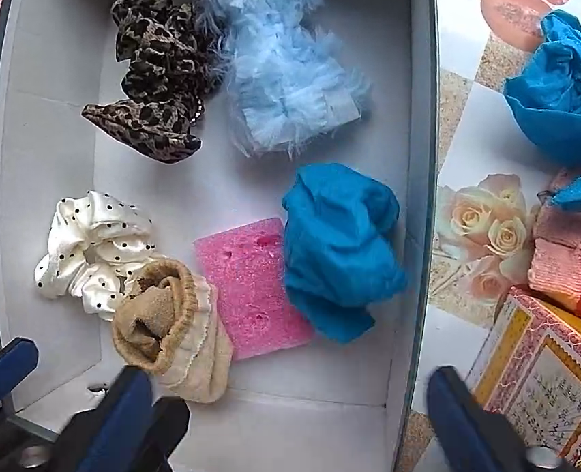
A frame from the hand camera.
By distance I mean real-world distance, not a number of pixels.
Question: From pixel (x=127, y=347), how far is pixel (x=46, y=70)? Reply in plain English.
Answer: About 16.3 centimeters, straight-line.

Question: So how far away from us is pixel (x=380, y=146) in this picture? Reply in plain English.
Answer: About 21.9 centimeters.

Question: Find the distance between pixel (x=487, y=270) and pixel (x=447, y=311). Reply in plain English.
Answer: 3.2 centimeters or so.

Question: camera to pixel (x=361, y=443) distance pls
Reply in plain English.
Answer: I'd estimate 19.7 centimeters.

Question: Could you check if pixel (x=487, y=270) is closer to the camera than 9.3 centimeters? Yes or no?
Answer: No

